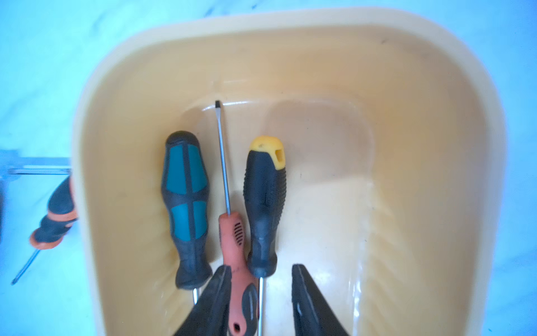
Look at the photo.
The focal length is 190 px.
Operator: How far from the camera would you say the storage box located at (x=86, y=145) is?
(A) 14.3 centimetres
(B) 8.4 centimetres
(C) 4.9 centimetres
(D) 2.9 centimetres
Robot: B
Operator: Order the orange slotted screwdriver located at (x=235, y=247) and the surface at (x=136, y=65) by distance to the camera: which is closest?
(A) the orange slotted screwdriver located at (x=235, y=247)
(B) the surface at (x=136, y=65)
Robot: B
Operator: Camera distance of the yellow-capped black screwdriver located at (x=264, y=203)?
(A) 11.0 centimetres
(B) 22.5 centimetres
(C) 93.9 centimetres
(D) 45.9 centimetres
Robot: A
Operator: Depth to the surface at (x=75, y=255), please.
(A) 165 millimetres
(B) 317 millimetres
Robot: A
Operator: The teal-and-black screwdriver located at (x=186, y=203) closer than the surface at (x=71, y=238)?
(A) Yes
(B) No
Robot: A
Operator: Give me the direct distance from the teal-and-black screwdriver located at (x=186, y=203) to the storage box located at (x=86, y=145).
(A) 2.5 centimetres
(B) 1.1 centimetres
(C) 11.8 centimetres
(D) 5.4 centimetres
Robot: D
